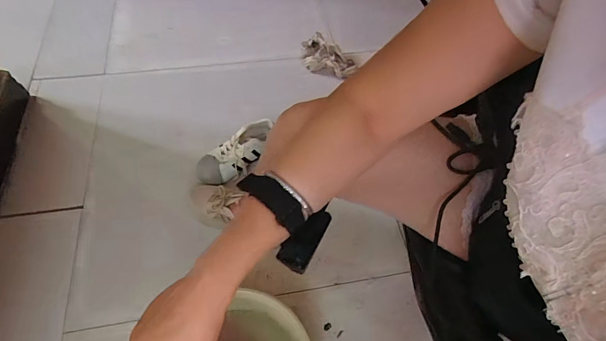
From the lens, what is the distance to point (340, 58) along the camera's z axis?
1.160 m

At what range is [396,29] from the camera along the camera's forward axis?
5.223 ft

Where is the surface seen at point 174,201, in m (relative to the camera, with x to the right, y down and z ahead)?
(-0.333, 0.080, 0.912)

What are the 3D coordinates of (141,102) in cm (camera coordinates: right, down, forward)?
(-48.5, -20.5, 106.0)

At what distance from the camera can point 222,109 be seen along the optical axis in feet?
3.611

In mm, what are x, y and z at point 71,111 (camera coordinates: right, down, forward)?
(-719, -184, 1094)

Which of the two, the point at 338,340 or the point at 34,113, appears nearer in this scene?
the point at 338,340

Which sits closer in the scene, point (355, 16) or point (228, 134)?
point (228, 134)

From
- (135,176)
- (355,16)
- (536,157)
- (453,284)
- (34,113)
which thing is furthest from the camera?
(355,16)

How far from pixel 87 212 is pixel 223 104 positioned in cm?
48.5

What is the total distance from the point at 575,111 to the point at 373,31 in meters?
1.484

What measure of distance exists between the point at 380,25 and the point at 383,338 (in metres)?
1.295

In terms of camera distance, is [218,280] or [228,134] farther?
[228,134]

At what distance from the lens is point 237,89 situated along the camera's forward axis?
1.140m

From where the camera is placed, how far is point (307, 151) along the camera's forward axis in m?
0.349

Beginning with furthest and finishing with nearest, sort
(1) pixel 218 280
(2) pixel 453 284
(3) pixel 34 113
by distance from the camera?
(3) pixel 34 113 → (2) pixel 453 284 → (1) pixel 218 280

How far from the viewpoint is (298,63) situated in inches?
45.96

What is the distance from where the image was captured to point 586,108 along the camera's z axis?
19.7 centimetres

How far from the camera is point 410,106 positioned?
1.075 feet

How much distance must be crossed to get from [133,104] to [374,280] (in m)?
0.845

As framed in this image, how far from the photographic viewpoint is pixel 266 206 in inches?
12.97

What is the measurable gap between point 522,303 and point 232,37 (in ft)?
3.805

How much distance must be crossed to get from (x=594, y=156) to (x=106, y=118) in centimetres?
109.1
